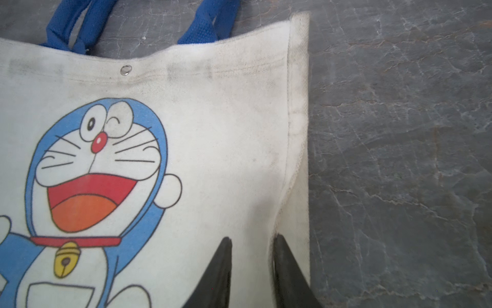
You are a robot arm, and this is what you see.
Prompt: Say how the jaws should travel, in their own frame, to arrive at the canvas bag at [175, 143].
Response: left 5.9 centimetres; up 3.2 centimetres; forward 5.9 centimetres

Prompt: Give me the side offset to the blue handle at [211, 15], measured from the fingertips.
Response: left 3.6 centimetres

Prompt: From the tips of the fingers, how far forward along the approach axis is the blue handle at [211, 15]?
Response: about 12.0 centimetres

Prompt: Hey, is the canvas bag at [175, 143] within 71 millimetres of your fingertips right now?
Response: no

